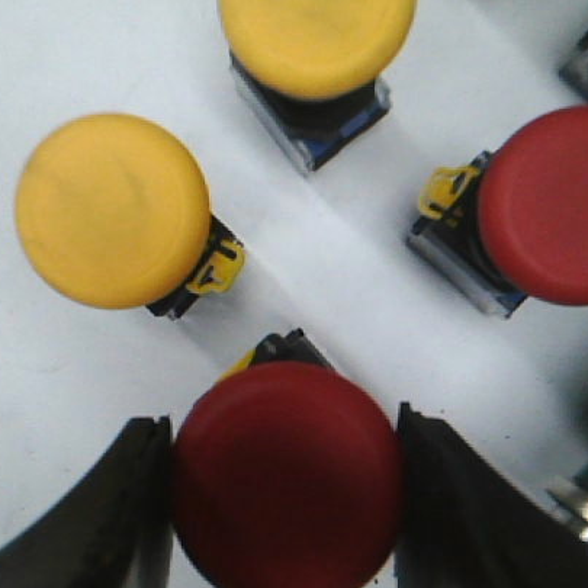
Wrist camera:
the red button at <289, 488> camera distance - 110 millimetres
